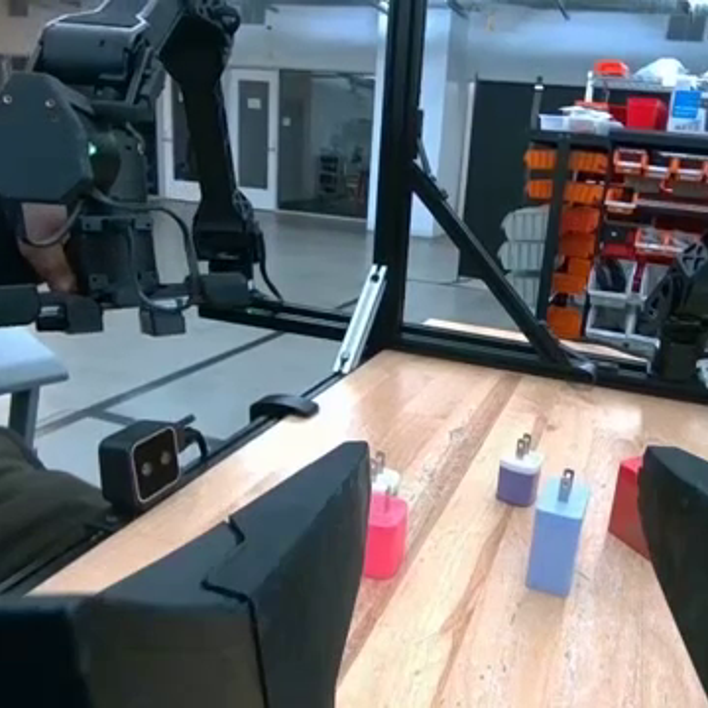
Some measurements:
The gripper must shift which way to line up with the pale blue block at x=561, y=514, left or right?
right

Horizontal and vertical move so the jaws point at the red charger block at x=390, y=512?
left by 1.6 inches; down by 6.7 inches

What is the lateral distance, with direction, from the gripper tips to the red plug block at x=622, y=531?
right by 4.7 inches

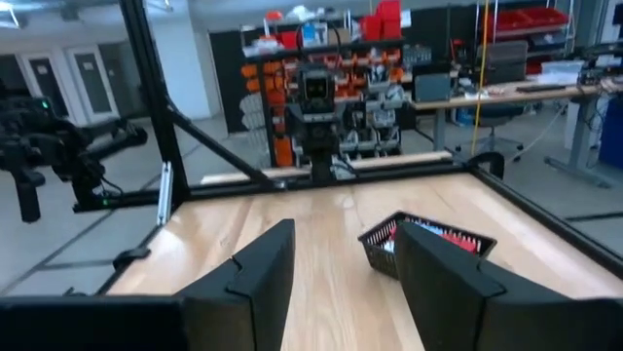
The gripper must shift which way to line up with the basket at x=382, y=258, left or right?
right

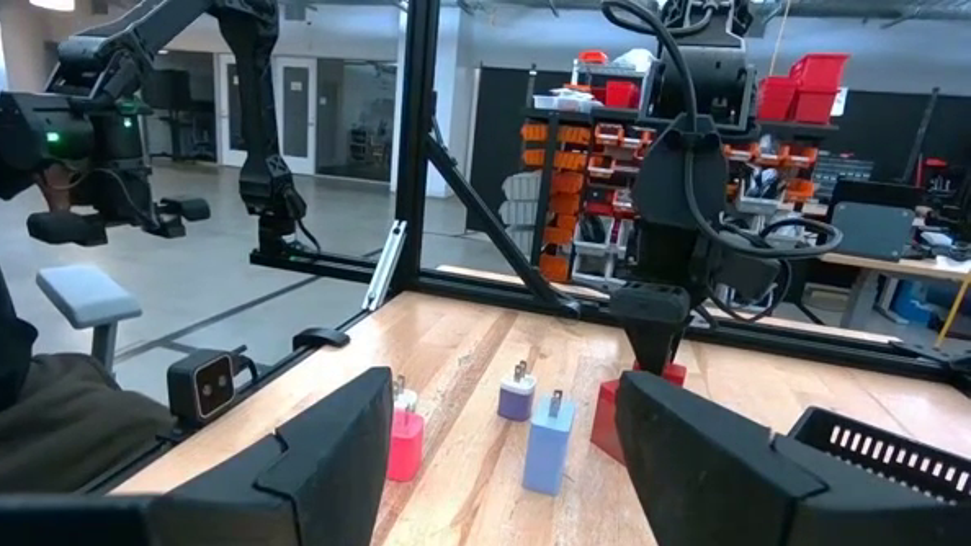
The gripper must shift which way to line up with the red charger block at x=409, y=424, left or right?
left

